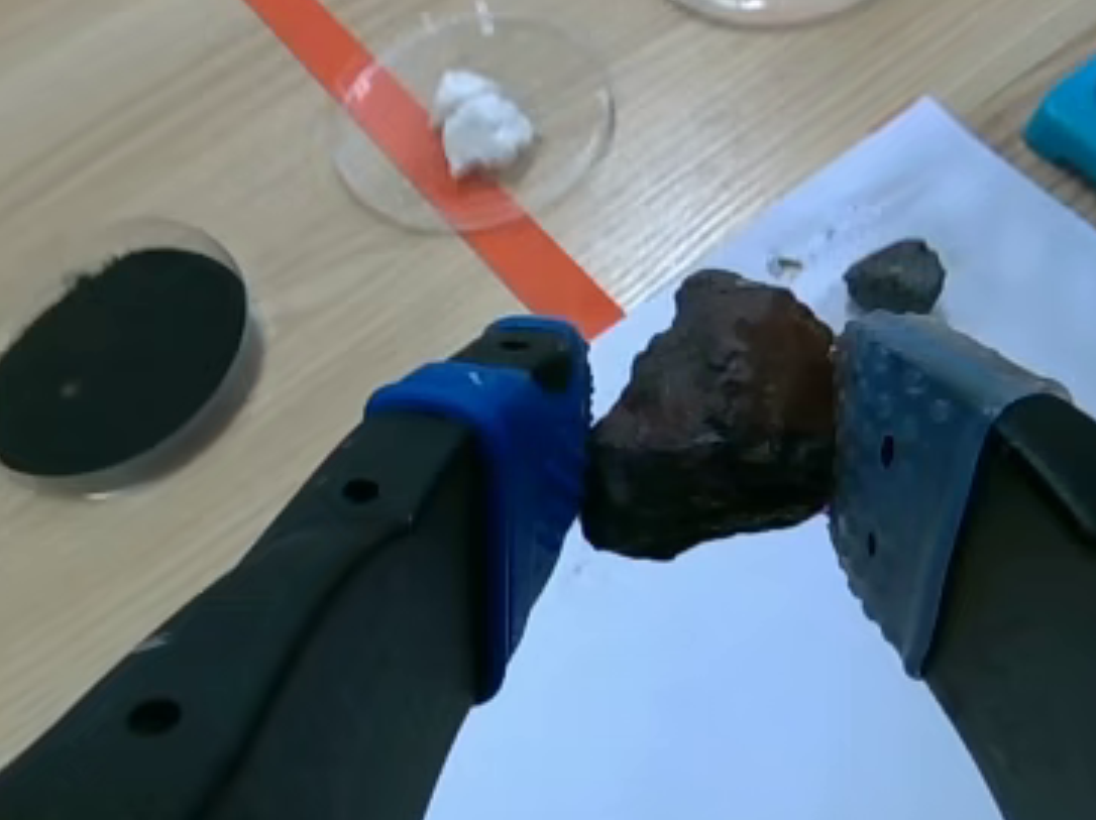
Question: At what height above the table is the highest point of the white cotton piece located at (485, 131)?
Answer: 1.6 cm

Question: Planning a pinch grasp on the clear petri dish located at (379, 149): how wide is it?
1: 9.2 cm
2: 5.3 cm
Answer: 1

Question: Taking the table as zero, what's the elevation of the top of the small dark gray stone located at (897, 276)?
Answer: 1.8 cm

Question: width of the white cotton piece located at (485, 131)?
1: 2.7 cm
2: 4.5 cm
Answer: 1

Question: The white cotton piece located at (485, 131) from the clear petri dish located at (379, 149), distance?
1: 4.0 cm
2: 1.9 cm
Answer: 1

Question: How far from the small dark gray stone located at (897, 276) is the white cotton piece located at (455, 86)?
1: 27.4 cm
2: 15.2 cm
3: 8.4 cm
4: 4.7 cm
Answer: 2

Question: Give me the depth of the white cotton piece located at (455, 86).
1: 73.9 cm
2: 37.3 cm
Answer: 2

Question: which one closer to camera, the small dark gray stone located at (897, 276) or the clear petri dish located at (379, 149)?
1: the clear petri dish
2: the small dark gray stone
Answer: 2

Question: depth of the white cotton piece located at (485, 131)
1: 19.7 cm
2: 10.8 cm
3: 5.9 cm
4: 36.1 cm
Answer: 4

